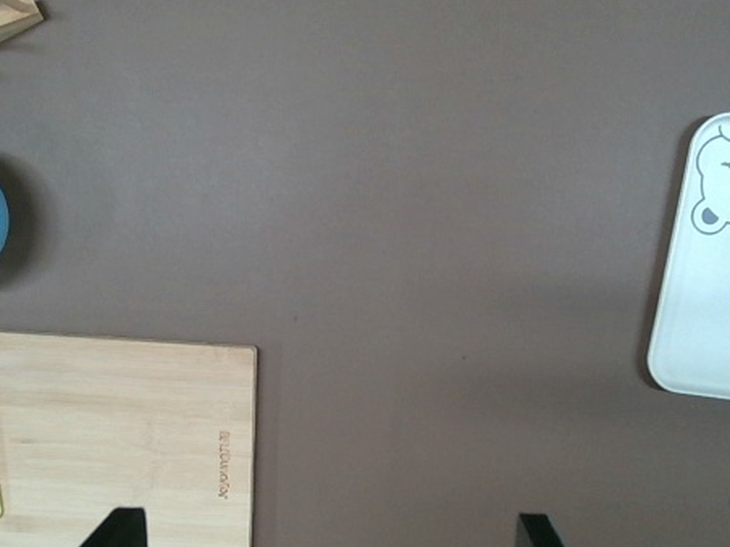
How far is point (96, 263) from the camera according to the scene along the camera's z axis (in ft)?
1.98

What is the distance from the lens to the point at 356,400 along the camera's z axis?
0.61 metres

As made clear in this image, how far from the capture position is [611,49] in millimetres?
581

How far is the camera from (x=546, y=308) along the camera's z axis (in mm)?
599

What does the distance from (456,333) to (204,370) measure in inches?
9.62

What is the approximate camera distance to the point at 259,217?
0.60 metres

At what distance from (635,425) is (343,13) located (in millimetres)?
481

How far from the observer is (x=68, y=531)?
611 mm

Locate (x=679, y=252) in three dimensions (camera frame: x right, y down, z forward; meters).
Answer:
(0.297, -0.019, 0.589)

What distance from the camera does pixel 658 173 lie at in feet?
1.93

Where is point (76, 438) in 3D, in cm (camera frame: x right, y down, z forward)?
(-28.2, 16.2, 60.4)

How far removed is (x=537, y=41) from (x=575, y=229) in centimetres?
17.6

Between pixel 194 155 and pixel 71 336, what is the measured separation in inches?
8.31

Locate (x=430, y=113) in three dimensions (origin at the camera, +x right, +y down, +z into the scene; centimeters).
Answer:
(6.1, -14.7, 58.8)

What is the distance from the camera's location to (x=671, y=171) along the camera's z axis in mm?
587

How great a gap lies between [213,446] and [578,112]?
469mm

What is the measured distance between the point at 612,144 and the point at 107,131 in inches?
18.60

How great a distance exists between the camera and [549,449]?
23.93 inches
